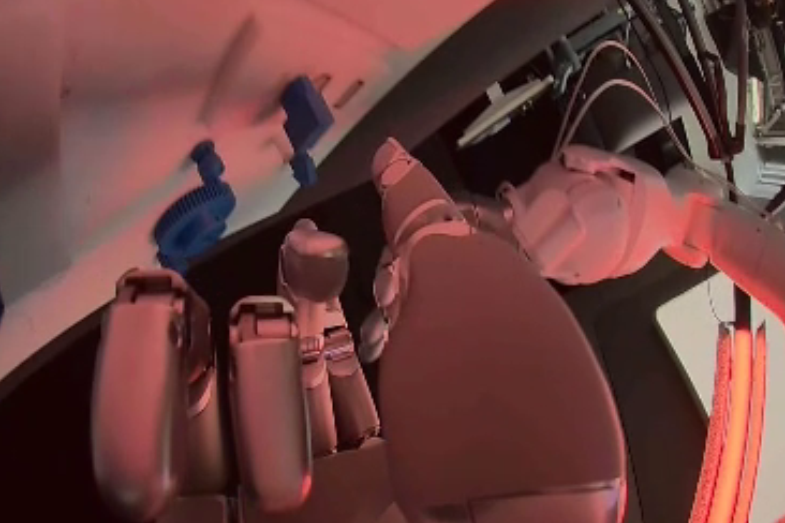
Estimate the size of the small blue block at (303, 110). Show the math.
Physical size ≈ 3.0 cm
Edge pixels: (291, 82), (316, 141)
Apparent size = √((316 − 291)² + (141 − 82)²) = 64 px
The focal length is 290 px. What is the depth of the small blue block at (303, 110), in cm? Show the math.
Distance from the camera = focal length × physical size / apparent size = 290 × 3.0 / 64 = 13.6 cm
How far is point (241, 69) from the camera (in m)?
0.10
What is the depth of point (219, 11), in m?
0.07
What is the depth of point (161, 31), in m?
0.06
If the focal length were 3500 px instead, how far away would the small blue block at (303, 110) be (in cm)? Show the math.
Distance from the camera = focal length × physical size / apparent size = 3500 × 3.0 / 64 = 164.1 cm
